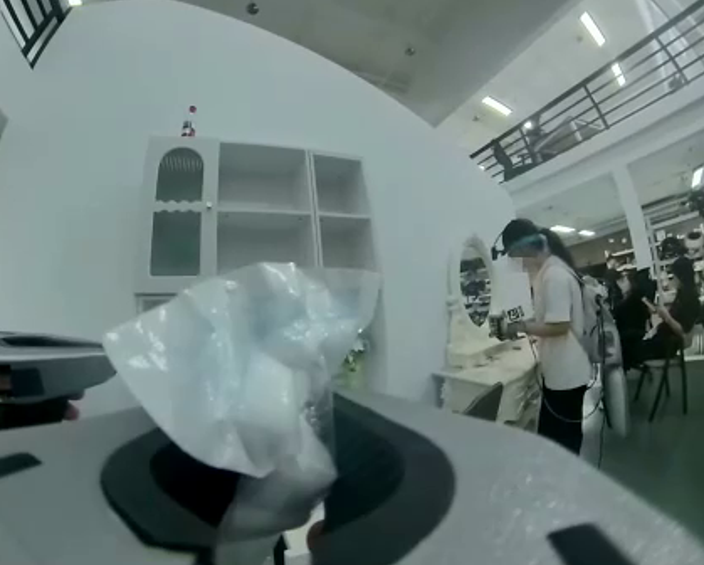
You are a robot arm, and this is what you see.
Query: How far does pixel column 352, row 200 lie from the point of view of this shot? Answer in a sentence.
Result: Its depth is about 1.31 metres.
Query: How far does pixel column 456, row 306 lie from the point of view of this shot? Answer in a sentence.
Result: Its depth is about 1.71 metres.
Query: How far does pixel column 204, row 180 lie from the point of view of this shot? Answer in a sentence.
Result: Its depth is about 0.81 metres.
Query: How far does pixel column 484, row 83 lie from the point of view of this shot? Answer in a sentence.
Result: Its depth is about 3.72 metres.
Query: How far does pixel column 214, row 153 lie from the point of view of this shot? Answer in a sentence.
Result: Its depth is about 0.84 metres.
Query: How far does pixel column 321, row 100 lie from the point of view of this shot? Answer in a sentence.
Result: Its depth is about 1.41 metres.
